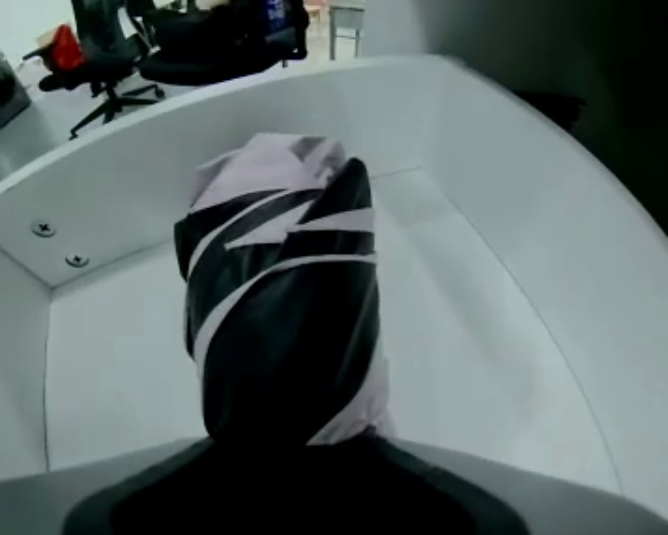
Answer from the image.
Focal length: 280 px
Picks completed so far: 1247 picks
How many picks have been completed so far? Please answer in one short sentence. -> So far, 1247 picks have been completed.
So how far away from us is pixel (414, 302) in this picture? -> 0.150m.
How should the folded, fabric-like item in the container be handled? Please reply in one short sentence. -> It should be grasped gently but firmly around its middle so that it does not unfold.
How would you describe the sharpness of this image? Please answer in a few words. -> Somewhat soft and slightly blurry.
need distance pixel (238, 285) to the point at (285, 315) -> 0.018m.
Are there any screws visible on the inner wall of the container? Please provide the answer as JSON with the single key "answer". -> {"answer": "yes"}
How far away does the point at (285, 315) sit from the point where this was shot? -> 0.076m.
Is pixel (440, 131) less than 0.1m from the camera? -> No.
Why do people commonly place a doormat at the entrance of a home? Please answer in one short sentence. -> A doormat allows people to wipe dirt and moisture from their shoes before entering.
